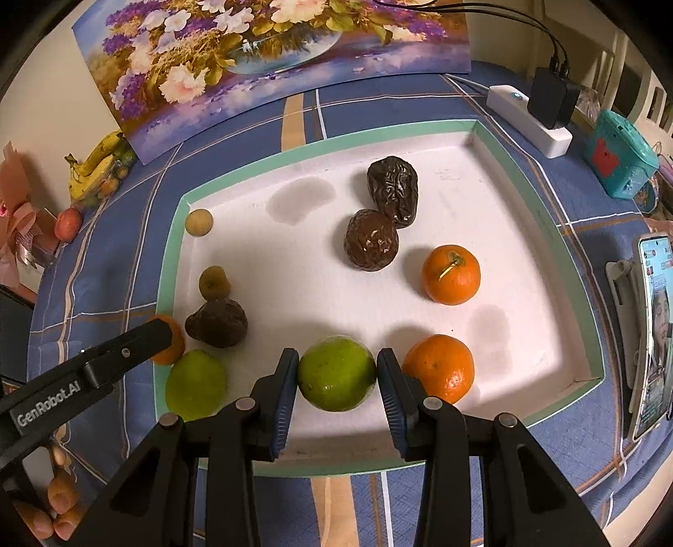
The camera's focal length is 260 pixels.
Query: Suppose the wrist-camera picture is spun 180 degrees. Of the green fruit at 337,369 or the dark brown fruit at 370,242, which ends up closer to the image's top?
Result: the green fruit
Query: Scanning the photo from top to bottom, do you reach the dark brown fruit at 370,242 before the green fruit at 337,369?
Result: yes
